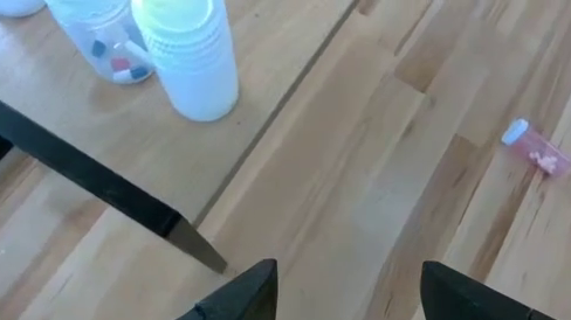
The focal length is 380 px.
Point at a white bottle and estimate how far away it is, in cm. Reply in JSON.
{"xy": [183, 25], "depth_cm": 12.8}
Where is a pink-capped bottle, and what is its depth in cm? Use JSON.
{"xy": [523, 139], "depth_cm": 36.2}
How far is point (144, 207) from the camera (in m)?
0.141
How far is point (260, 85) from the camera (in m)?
0.194
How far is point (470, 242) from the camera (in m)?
0.347
